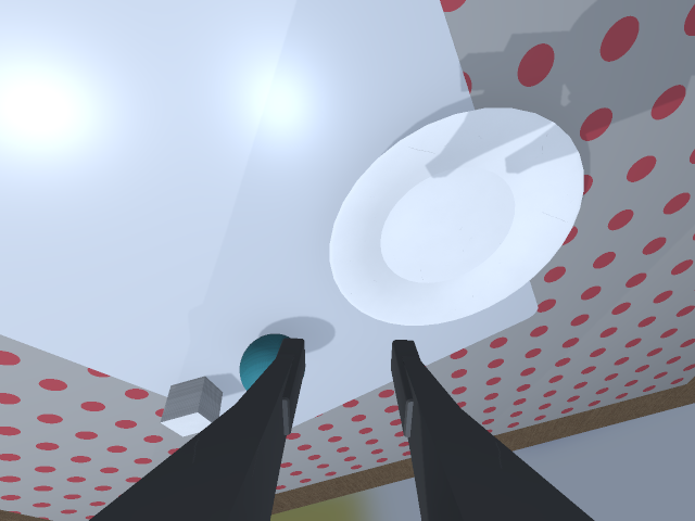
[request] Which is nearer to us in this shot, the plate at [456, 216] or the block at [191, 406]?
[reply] Closer: the plate
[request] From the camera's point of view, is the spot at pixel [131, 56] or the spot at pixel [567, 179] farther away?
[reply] Looks like the spot at pixel [567, 179].
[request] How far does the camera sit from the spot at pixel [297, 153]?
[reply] 7.5 in from the camera.
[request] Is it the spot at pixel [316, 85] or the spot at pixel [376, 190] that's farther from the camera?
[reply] The spot at pixel [376, 190].
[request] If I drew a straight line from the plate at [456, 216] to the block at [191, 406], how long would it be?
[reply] They're about 11.5 in apart.
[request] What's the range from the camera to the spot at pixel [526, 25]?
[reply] Somewhere near 6.5 in.
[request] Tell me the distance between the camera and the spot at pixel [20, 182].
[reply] Roughly 6.9 in.
